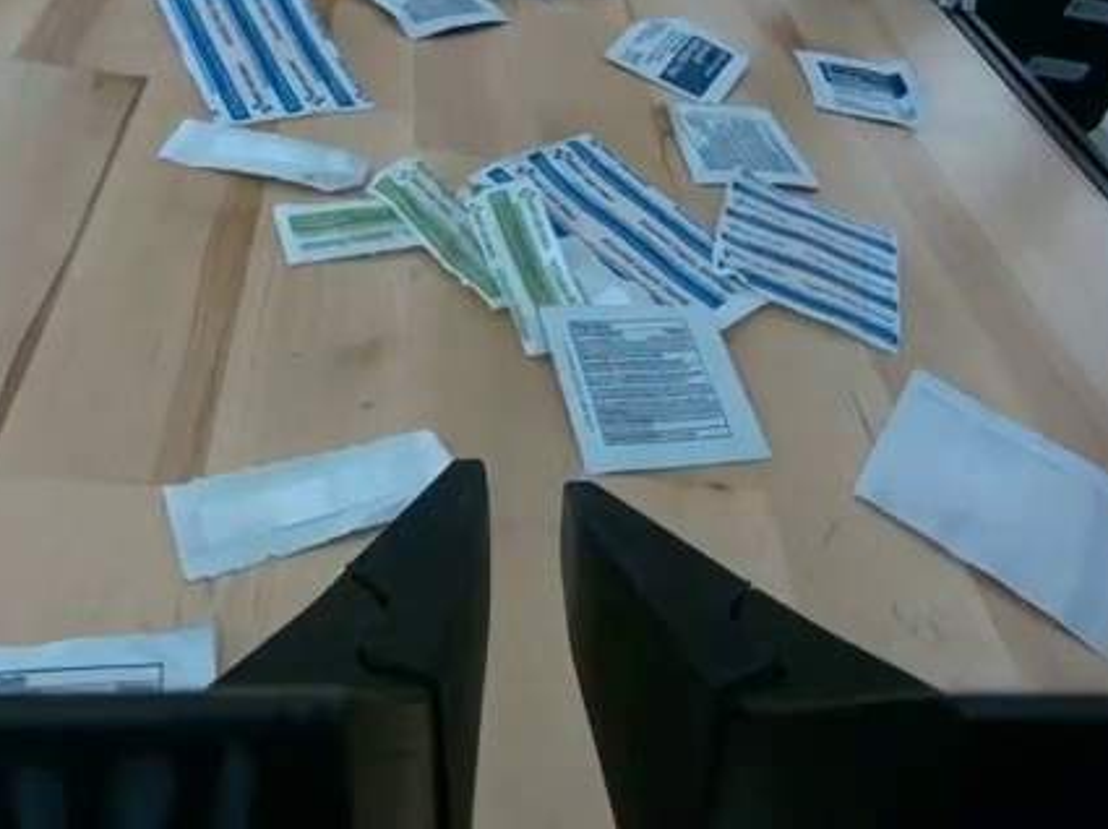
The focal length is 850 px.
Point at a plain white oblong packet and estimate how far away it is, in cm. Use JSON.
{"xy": [204, 147], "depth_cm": 25.3}
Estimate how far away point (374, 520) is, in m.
0.178
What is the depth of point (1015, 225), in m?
0.303
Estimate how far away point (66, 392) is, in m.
0.187
